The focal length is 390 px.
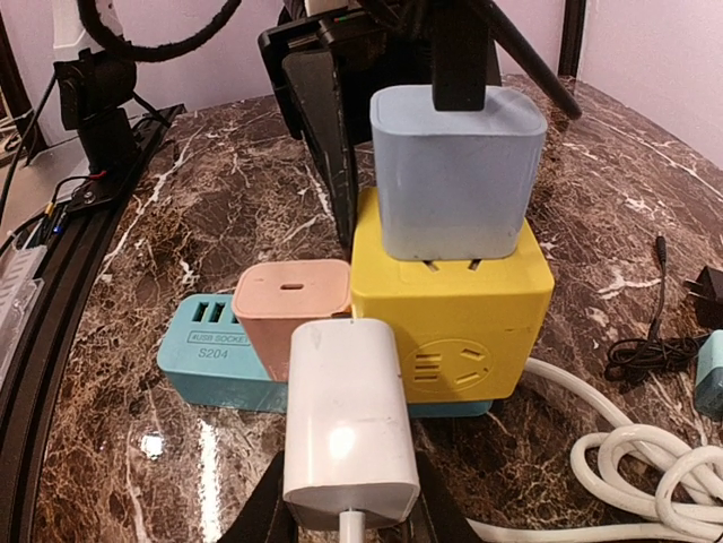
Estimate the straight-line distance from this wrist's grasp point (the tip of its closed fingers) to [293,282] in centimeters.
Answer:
6.8

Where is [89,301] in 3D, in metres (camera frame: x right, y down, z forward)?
(-0.190, 0.021, 0.239)

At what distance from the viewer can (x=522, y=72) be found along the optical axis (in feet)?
2.006

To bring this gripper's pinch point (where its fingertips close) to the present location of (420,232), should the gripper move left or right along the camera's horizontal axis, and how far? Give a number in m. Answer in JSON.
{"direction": "right", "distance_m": 0.018}

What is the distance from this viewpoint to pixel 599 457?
5.18 inches

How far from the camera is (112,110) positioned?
34.0cm

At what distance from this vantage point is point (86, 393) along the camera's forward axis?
183 mm

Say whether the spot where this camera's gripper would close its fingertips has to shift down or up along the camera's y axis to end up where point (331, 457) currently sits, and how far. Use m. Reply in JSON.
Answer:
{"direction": "up", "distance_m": 0.017}

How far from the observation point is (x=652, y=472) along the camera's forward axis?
0.128 metres

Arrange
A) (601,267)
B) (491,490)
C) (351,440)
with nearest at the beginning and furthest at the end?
1. (351,440)
2. (491,490)
3. (601,267)

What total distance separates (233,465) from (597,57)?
2.623 feet

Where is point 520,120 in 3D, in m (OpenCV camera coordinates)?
(0.040, -0.036, 0.081)

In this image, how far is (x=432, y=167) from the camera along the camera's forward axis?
87 millimetres

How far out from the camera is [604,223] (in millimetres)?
262

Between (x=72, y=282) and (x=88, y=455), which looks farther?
(x=72, y=282)

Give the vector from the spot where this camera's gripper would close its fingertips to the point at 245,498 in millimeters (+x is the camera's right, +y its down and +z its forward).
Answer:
(-46, 45, 50)

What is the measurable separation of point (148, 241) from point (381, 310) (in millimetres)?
250

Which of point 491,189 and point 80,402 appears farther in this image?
point 80,402

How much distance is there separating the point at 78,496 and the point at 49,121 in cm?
65.8

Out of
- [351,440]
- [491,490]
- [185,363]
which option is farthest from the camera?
[185,363]

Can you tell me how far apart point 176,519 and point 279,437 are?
2.48 inches

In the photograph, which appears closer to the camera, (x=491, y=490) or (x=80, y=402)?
(x=491, y=490)

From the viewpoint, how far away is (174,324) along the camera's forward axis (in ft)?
0.586

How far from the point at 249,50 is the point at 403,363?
58.4 cm

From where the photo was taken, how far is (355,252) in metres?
0.115

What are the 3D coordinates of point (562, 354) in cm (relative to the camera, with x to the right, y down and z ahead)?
(11.3, 4.4, 18.4)

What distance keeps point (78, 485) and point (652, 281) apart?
0.370 meters
